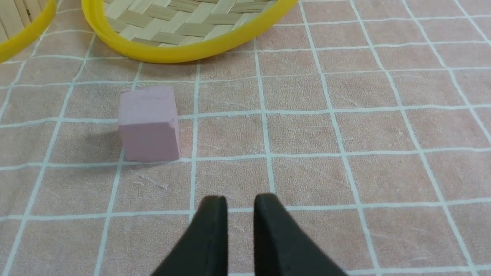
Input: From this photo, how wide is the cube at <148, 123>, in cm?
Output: roughly 3.4 cm
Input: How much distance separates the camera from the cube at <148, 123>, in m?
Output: About 0.247 m from the camera.
